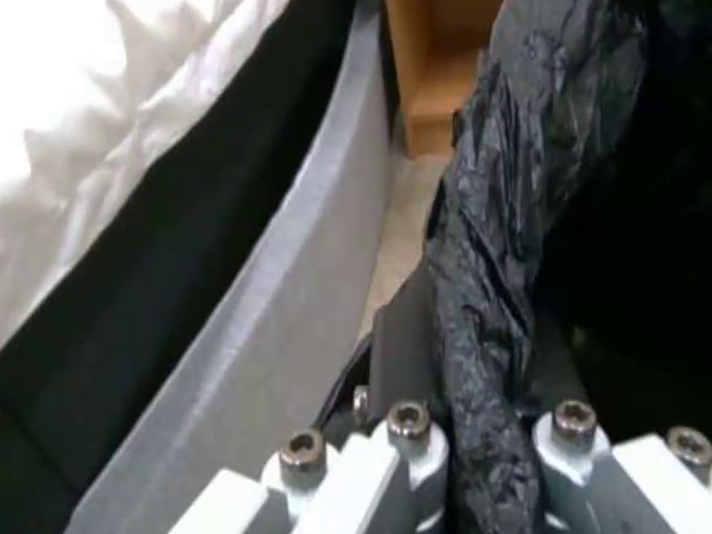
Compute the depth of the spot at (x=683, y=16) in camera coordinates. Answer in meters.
The spot at (x=683, y=16) sits about 0.140 meters away.
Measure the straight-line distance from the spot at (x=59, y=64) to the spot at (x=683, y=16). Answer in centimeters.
33.2 centimeters or so.
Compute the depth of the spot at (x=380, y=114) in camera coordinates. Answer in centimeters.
About 88.1 centimeters.
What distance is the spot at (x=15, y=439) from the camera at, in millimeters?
Close to 379 millimeters.
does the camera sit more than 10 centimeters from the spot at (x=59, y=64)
Yes.
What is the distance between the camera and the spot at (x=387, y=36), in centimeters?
I'd estimate 94.5 centimeters.
